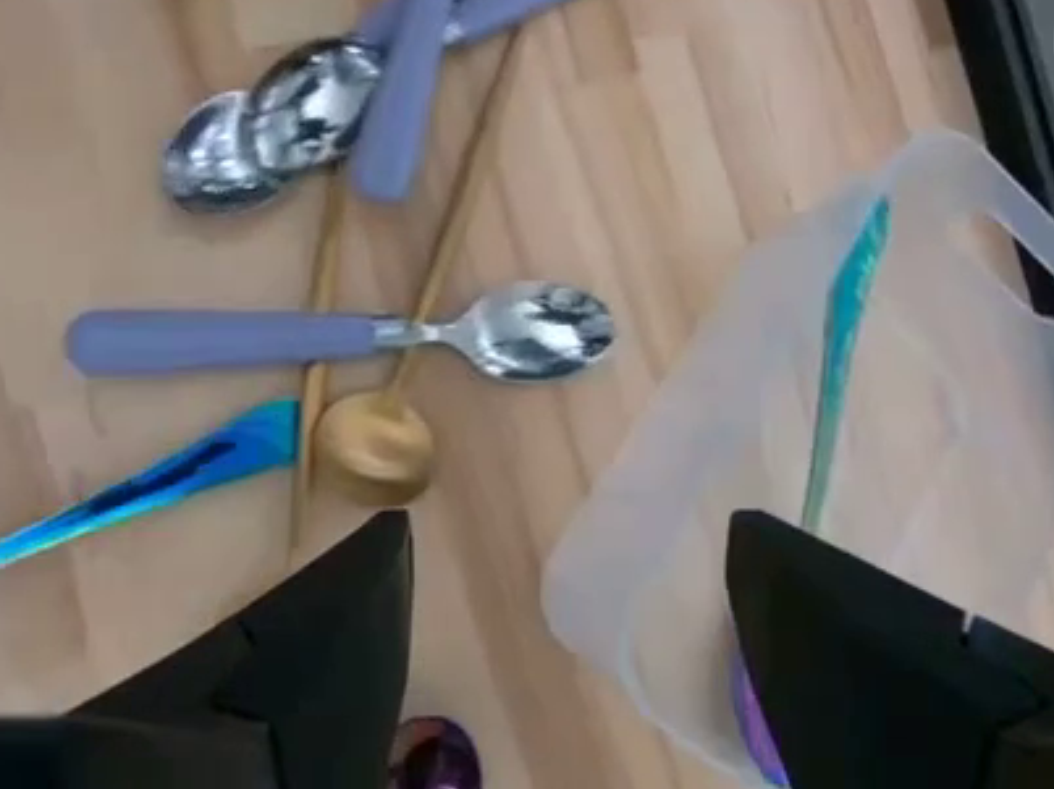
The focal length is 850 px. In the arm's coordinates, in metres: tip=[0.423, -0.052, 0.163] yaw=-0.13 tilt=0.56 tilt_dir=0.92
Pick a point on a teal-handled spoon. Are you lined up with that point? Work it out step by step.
Teal-handled spoon: pixel (837, 352)
Where the gripper would land: (382, 511)
Offset right in the picture ≈ 0.177 m
Offset up in the picture ≈ 0.061 m
Picture right, in the arm's axes = (cos(yaw), sin(yaw)) = (cos(-0.13), sin(-0.13)) = (0.992, -0.130)
Picture up, in the arm's axes = (-sin(yaw), cos(yaw)) = (0.130, 0.992)
Move = offset right × picture right + offset up × picture up = 0.177 × (0.992, -0.130) + 0.061 × (0.130, 0.992) = (0.184, 0.038) m
Target = tip + move = (0.423, -0.052) + (0.184, 0.038) = (0.607, -0.014) m
Length of the move = √(0.184² + 0.038²) = 0.188 m
Lined up (within 0.02 m)? 0.188 ≥ 0.02, so no
